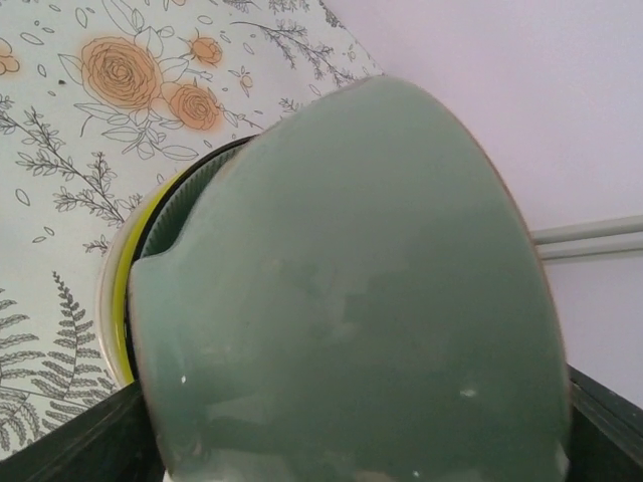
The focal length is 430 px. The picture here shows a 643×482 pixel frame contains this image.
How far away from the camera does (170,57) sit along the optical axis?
247mm

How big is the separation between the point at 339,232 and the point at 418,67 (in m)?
0.324

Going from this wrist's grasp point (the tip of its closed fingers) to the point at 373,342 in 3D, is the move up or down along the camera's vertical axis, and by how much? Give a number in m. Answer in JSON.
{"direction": "up", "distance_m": 0.018}

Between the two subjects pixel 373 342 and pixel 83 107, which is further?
pixel 83 107

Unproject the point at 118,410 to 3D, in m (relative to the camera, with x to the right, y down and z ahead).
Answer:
(-0.036, 0.030, 0.077)

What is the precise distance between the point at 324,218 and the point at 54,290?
171 mm

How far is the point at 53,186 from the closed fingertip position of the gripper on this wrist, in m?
0.177

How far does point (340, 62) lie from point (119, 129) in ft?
0.598

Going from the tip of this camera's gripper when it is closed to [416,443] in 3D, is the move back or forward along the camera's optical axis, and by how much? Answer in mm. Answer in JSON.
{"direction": "back", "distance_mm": 27}

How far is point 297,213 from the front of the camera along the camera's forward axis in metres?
0.078

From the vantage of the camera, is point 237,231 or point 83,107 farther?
point 83,107

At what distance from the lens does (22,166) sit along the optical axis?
19.5 cm

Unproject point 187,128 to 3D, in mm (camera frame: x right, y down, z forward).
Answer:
(-76, -64, 247)

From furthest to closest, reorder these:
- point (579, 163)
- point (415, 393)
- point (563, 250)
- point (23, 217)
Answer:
point (563, 250) → point (579, 163) → point (23, 217) → point (415, 393)

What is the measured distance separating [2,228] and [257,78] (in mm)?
169

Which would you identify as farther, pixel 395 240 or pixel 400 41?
pixel 400 41

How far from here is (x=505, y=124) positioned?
0.373 m

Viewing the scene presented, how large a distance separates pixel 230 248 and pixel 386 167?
0.105 ft

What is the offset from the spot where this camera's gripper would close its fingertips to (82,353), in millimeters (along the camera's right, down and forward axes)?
(-114, 17, 104)

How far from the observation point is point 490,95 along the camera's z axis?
0.353 meters

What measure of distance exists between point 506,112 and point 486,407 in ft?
1.150

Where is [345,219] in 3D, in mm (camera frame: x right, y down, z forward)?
(4, -4, 76)

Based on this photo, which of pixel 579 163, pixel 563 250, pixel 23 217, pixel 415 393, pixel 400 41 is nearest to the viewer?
pixel 415 393

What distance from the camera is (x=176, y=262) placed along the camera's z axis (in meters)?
0.085

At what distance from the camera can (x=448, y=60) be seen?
34.0 centimetres

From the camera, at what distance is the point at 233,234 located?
80 mm

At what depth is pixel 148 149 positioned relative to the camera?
23.2 centimetres
